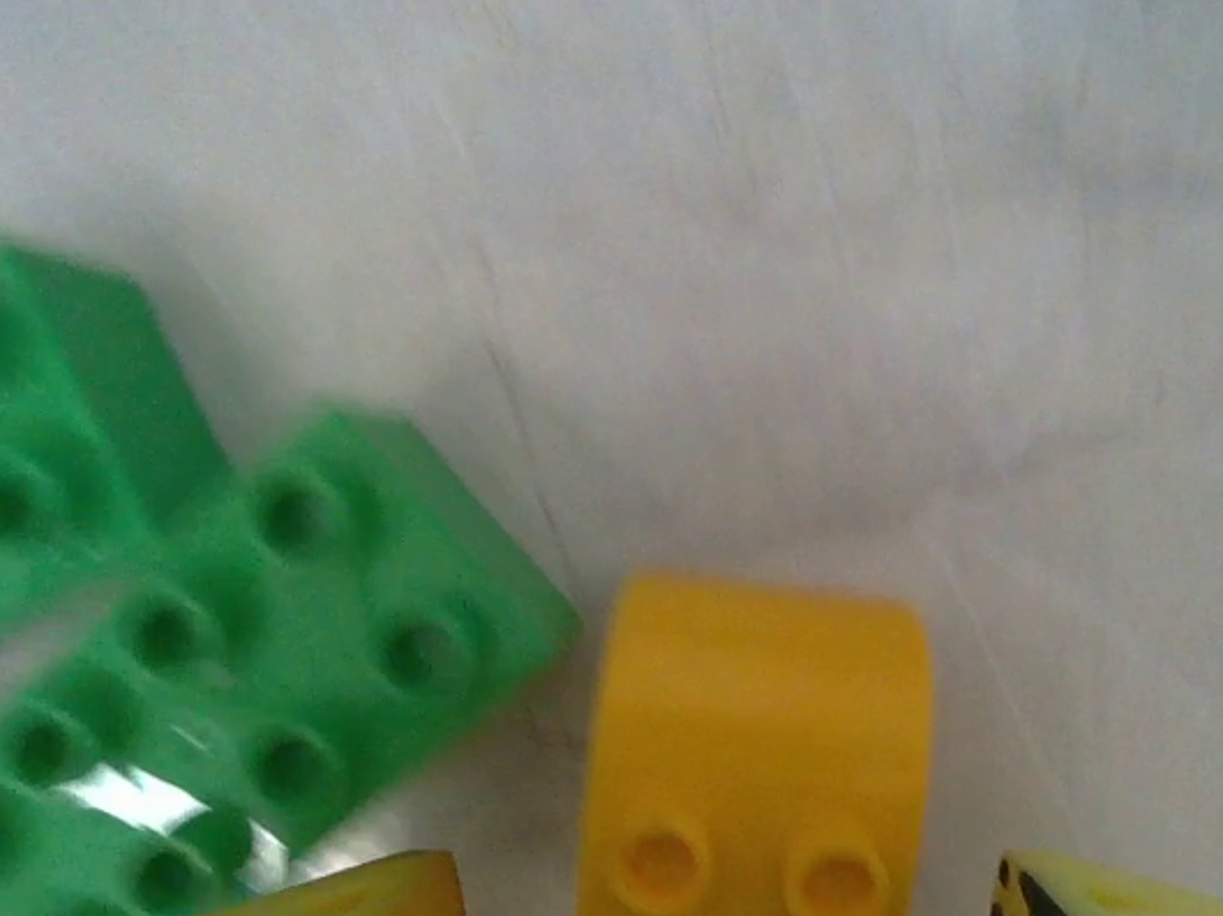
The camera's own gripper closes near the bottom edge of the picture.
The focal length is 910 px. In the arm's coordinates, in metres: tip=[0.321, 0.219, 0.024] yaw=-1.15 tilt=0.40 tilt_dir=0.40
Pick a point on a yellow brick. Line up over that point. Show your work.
Yellow brick: at (758, 854)
Going straight down, the gripper lands at: (725, 898)
Offset right in the image ≈ 0.003 m
Offset up in the image ≈ 0.009 m
Image right, in the arm's axes = (cos(yaw), sin(yaw)) = (cos(-1.15), sin(-1.15)) = (0.408, -0.913)
Image up, in the arm's axes = (-sin(yaw), cos(yaw)) = (0.913, 0.408)
Move = offset right * image right + offset up * image up = 0.003 * (0.408, -0.913) + 0.009 * (0.913, 0.408) = (0.009, 0.001) m
Target = tip + move = (0.321, 0.219) + (0.009, 0.001) = (0.330, 0.220) m
Length of the move = sqrt(0.009^2 + 0.001^2) = 0.009 m
Lined up before the move (within 0.02 m)? 0.009 < 0.02, so yes
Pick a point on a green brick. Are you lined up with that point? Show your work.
Green brick: at (284, 647)
Going straight down, the gripper lands at: (725, 898)
Offset right in the image ≈ -0.040 m
Offset up in the image ≈ 0.028 m
Image right, in the arm's axes = (cos(yaw), sin(yaw)) = (cos(-1.15), sin(-1.15)) = (0.408, -0.913)
Image up, in the arm's axes = (-sin(yaw), cos(yaw)) = (0.913, 0.408)
Move = offset right * image right + offset up * image up = -0.040 * (0.408, -0.913) + 0.028 * (0.913, 0.408) = (0.009, 0.048) m
Target = tip + move = (0.321, 0.219) + (0.009, 0.048) = (0.330, 0.267) m
Length of the move = sqrt(0.009^2 + 0.048^2) = 0.049 m
Lined up (within 0.02 m)? 0.049 >= 0.02, so no
